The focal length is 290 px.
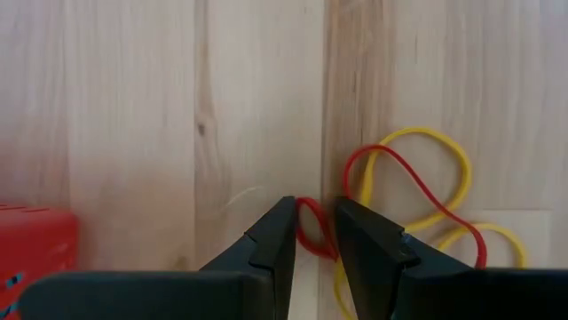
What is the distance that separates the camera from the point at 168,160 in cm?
10.6

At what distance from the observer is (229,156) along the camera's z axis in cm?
10.8

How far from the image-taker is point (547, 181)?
0.386 ft

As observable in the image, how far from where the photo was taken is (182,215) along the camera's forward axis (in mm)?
108

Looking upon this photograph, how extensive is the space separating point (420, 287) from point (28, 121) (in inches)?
5.19

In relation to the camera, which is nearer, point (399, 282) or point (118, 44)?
point (399, 282)

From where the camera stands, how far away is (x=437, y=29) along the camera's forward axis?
110mm

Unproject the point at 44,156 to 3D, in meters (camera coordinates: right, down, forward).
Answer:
(-0.087, -0.002, 0.103)

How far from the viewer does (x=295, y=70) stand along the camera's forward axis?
0.108 metres

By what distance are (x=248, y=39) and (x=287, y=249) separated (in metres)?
0.075

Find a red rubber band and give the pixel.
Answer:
(312, 228)

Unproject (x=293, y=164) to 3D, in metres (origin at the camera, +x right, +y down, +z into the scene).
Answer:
(0.003, 0.001, 0.110)

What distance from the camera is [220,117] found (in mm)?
107

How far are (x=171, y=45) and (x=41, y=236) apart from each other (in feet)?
0.248

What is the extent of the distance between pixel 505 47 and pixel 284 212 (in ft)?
0.358

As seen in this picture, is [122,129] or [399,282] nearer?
[399,282]

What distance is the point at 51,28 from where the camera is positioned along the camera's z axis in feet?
0.329

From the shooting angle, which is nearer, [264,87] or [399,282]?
[399,282]
